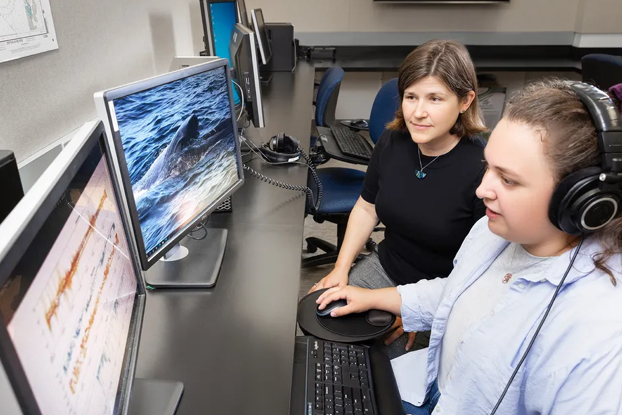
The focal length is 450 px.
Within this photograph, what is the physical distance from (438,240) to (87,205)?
1.05 m

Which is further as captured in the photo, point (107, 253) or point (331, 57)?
point (331, 57)

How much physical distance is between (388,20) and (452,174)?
3.62 metres

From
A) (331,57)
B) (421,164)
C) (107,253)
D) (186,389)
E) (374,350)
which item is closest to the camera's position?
(107,253)

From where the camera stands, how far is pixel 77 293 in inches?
18.8

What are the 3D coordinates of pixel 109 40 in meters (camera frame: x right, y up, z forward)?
(-0.69, 0.57, 1.55)

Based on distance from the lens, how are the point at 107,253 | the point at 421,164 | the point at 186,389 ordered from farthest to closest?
the point at 421,164
the point at 186,389
the point at 107,253

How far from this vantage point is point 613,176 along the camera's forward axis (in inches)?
25.8

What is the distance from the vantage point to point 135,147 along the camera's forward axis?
85 cm

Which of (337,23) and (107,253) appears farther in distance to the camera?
(337,23)

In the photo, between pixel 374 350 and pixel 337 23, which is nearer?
pixel 374 350

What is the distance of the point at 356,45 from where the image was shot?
4565mm

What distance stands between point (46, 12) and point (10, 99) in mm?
290

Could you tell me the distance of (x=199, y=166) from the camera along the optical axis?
106 centimetres

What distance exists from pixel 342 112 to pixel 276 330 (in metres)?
4.22

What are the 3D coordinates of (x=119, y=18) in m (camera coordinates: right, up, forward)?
(-0.69, 0.68, 1.64)

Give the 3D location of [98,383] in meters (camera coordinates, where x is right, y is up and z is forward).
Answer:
(-0.25, -0.20, 0.52)

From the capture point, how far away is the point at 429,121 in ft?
4.37

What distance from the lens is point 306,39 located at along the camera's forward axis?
14.9 ft

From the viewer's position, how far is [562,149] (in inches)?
27.4

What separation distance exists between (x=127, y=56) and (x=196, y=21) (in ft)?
4.02

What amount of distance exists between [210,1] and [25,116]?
1.34 metres

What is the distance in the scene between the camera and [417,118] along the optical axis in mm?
1348
